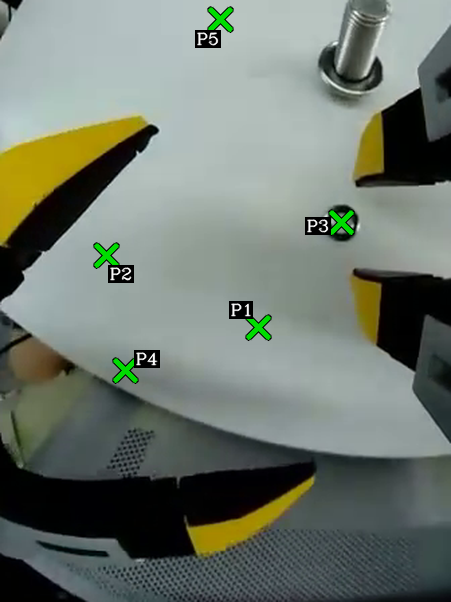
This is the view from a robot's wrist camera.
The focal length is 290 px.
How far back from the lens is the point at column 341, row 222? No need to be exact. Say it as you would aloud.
Fourteen centimetres
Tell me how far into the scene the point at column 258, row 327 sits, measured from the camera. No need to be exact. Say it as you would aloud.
Sixteen centimetres
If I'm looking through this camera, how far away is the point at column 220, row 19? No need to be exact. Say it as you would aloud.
Twelve centimetres
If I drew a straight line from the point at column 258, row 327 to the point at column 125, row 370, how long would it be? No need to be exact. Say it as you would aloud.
Ten centimetres
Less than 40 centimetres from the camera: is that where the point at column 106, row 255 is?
Yep
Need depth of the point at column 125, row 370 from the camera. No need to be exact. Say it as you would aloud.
Nineteen centimetres
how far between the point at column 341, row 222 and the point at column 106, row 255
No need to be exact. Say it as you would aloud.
Fourteen centimetres
